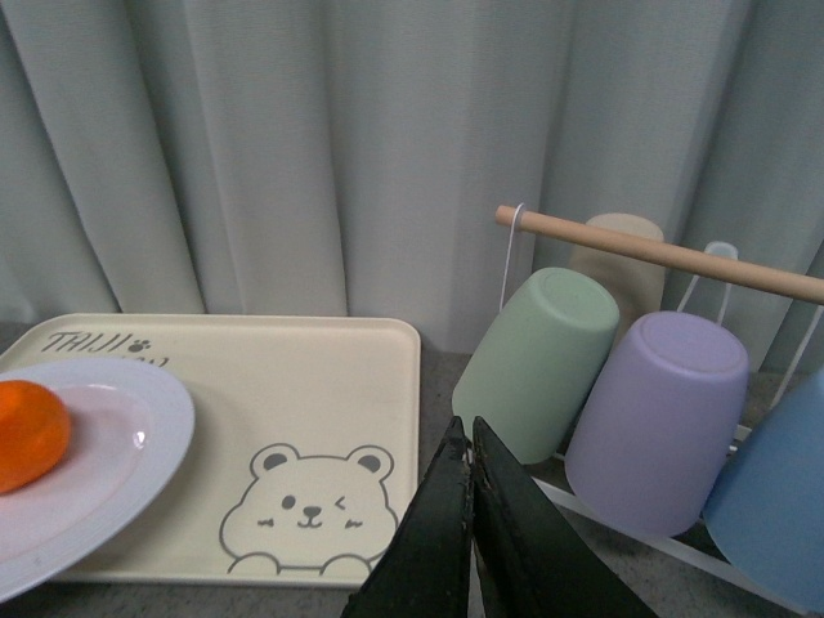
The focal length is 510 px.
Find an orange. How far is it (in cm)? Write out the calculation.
Location: (35, 424)
Opposite edges: (35, 384), (35, 478)
Apparent span = 478 − 384 = 94 px
Real span ≈ 6.2 cm
Depth = focal length × real span ÷ apparent span = 510 × 6.2 ÷ 94 = 33.6 cm
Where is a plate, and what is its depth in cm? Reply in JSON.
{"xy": [130, 408], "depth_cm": 39.6}
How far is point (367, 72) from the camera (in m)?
0.38
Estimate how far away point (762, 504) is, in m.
0.24
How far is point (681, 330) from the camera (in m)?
0.24
